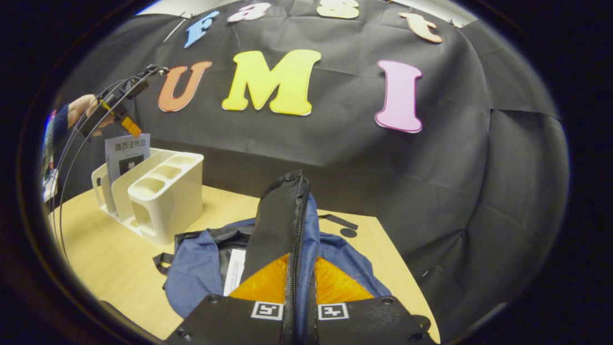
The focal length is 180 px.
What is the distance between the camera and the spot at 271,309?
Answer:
Roughly 0.056 meters
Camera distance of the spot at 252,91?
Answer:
Roughly 0.609 meters
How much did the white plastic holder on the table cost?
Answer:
I can't tell from the photo.
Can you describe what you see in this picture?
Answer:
A gripper is holding a zipped edge of a navy fabric item on a light wooden table, with a white plastic holder to the left and colourful letters on a black backdrop behind.
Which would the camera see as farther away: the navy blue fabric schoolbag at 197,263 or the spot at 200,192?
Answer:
The spot at 200,192
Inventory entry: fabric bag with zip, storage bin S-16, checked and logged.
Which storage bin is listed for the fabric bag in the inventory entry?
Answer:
Bin S-16
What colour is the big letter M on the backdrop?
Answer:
Yellow
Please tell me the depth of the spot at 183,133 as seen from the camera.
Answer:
Roughly 0.664 meters
